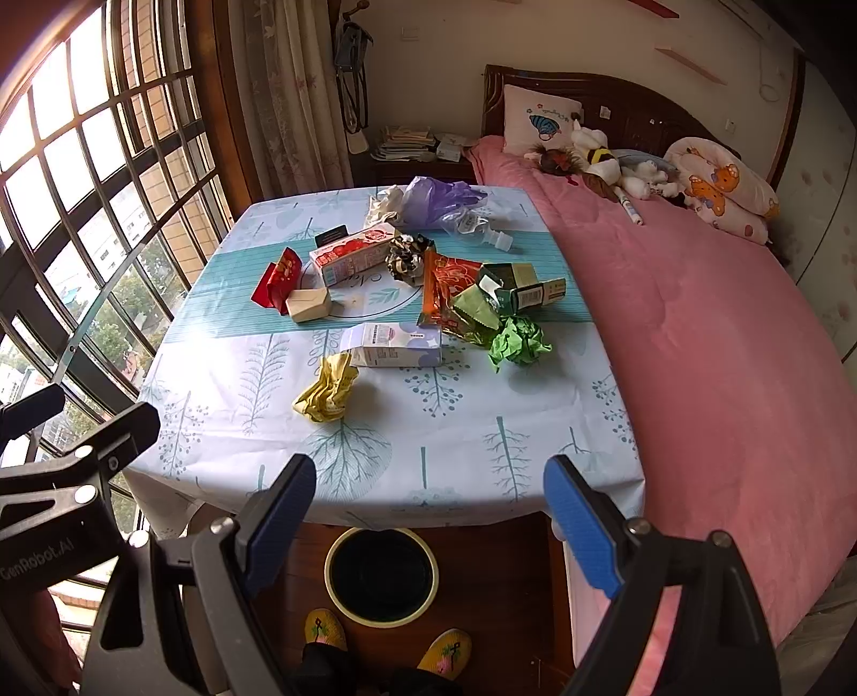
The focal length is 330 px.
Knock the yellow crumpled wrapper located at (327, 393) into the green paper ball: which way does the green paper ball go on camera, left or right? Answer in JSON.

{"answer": "right"}

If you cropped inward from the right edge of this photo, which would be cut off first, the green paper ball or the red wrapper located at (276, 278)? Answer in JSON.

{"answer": "the green paper ball"}

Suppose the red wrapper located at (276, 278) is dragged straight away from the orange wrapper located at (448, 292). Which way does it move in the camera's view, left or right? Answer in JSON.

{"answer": "left"}

